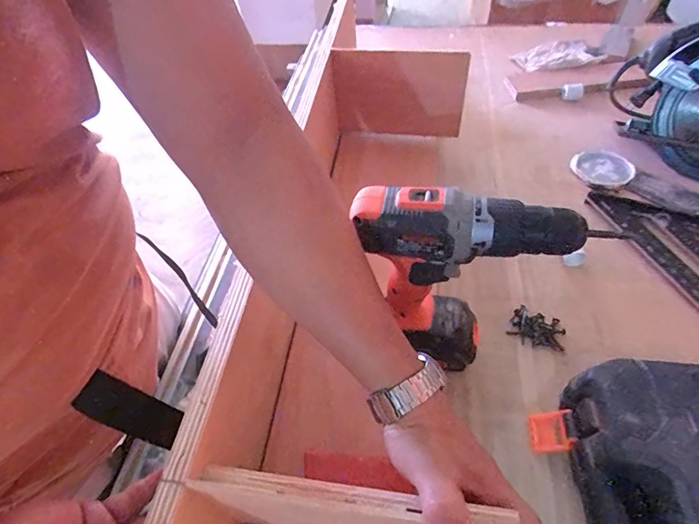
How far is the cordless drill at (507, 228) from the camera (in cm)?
42.0
